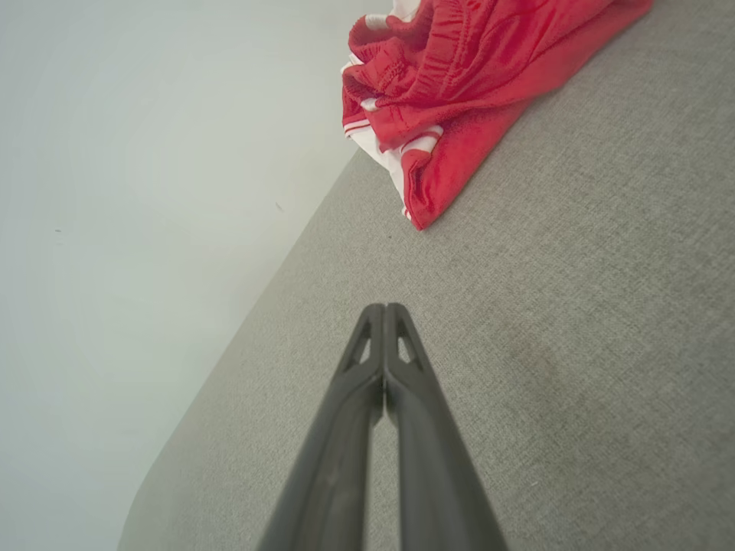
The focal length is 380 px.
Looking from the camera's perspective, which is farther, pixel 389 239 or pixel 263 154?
pixel 263 154

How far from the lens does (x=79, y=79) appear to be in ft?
1.461

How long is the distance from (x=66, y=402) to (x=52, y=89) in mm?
527

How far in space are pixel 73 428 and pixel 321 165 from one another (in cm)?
67.5

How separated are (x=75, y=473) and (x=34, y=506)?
0.159 meters

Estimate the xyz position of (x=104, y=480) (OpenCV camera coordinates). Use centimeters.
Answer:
(-55.5, 43.5, 82.2)

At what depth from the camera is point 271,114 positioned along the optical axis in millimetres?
506

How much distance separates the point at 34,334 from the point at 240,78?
0.508 meters

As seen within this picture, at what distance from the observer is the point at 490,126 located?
0.250 m

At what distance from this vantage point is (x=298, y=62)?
0.479 m

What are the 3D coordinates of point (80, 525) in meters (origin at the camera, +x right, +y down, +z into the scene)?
(-0.664, 0.578, 0.890)

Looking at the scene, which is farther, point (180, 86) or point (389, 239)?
point (180, 86)

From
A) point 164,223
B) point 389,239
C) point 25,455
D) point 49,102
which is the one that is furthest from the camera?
point 25,455

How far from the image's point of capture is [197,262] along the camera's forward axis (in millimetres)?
597

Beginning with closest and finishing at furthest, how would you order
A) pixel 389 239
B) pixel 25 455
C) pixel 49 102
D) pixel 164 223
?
pixel 389 239 → pixel 49 102 → pixel 164 223 → pixel 25 455

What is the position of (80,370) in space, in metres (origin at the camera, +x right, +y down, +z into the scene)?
(-0.480, 0.159, 0.658)

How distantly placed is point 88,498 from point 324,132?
93.1 centimetres

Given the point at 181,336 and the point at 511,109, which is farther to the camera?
the point at 181,336

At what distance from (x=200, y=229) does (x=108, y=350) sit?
277 mm

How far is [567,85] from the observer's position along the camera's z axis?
219mm

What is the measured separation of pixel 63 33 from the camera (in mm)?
420

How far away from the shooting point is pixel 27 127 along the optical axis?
46.1 cm

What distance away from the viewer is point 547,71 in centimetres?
21.6
